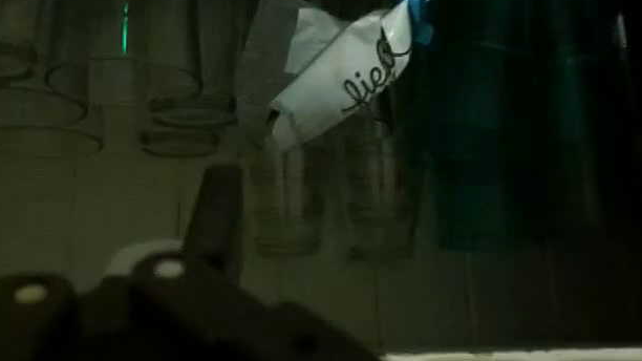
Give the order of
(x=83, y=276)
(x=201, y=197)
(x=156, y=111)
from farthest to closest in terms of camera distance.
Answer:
(x=83, y=276) → (x=156, y=111) → (x=201, y=197)

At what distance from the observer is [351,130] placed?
602 mm

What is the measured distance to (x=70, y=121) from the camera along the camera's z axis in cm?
49.8

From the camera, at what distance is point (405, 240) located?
2.064 ft

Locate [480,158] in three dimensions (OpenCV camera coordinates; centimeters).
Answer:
(12.5, -1.8, 60.8)

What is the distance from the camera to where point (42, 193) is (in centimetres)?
59.0

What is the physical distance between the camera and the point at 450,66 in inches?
21.81

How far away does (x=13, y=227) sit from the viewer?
58.1 cm

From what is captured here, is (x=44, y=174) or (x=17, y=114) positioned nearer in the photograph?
(x=17, y=114)

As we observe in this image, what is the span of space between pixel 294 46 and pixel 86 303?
325 millimetres

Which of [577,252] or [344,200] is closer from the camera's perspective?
[344,200]

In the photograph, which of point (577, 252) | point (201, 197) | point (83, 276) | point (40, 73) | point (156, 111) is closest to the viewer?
point (201, 197)

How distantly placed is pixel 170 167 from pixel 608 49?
0.354 meters

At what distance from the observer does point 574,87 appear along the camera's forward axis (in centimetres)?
56.7

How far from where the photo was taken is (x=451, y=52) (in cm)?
55.6

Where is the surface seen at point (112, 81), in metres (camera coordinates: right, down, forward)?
(-0.119, -0.057, 0.433)

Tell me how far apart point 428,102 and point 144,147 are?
0.220m

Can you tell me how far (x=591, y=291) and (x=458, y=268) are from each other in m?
0.125

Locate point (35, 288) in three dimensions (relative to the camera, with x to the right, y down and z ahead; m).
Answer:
(-0.040, 0.015, 0.108)

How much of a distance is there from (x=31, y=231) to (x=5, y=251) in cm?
2.3

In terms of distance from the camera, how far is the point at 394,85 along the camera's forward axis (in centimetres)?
59.1

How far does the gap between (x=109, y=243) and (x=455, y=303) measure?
0.294m

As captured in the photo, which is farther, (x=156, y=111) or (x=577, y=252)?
(x=577, y=252)
